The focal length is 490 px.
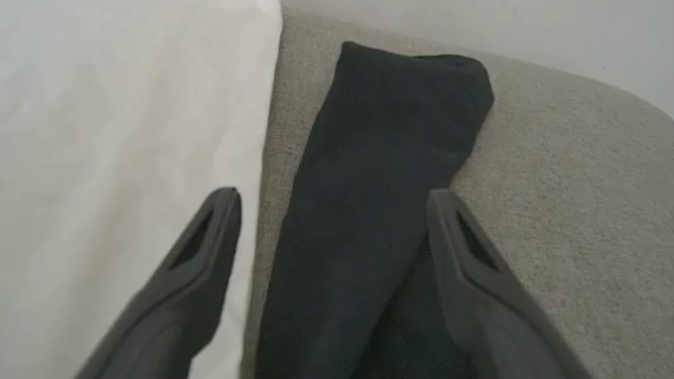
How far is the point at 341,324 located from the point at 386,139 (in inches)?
3.53

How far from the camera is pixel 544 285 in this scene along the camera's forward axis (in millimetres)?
197

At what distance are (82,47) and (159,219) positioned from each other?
4.36 inches

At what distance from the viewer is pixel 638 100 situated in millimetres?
396

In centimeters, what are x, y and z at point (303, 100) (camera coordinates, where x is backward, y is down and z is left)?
(-23.6, -4.4, 1.7)

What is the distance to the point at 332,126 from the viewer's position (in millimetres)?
205

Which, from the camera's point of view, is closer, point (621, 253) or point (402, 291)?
point (402, 291)

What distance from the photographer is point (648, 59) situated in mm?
483

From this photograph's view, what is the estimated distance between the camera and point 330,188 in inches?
7.28

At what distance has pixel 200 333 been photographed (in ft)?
0.276

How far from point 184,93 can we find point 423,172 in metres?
0.110

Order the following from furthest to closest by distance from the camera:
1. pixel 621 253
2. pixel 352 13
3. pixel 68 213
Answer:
1. pixel 352 13
2. pixel 621 253
3. pixel 68 213

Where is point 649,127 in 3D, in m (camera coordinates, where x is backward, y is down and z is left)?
(-0.350, -0.045, -0.227)

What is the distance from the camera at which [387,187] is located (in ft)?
0.619

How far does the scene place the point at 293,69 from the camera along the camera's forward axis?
0.254 metres

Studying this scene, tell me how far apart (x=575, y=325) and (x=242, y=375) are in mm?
124

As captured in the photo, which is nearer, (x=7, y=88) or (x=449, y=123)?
(x=7, y=88)

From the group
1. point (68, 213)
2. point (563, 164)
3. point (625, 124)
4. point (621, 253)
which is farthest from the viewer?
point (625, 124)

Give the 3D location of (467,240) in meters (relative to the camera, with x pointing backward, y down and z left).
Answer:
(-0.097, 0.010, -0.025)

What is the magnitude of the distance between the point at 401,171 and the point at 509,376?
129 millimetres

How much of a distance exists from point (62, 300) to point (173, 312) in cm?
8.1

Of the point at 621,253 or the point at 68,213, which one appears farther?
the point at 621,253

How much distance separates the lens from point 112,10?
0.826 feet
